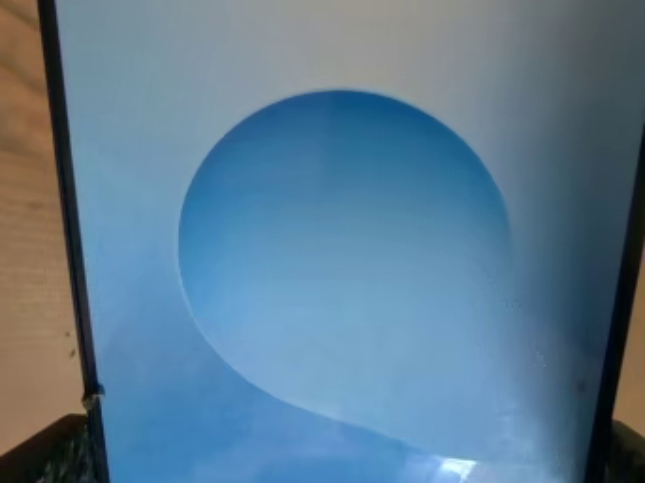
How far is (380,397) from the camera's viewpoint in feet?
0.285

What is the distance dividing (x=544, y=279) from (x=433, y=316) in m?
0.015

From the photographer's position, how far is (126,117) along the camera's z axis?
7.8 cm

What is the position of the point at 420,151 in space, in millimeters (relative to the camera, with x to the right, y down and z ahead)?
(12, -11, 75)

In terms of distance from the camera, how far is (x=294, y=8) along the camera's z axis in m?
0.072

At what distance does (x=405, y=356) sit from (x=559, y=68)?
0.042 meters

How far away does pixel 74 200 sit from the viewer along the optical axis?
0.082 m

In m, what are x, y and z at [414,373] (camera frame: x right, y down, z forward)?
(0.013, 0.018, 0.085)

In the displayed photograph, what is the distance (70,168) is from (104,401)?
0.035 m

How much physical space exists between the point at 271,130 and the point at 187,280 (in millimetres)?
24

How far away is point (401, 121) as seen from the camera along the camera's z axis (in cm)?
7.5

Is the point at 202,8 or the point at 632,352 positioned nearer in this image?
the point at 202,8

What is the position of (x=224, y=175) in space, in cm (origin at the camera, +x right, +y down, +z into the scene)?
(-1.3, -0.9, 8.0)

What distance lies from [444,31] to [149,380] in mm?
63

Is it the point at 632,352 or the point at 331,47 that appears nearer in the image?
the point at 331,47

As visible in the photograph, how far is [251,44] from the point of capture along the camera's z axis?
7.4 cm

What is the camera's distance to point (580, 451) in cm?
8.4

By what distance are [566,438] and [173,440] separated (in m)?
0.057

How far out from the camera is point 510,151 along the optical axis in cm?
7.4

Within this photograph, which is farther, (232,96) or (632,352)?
(632,352)

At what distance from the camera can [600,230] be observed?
0.075 metres
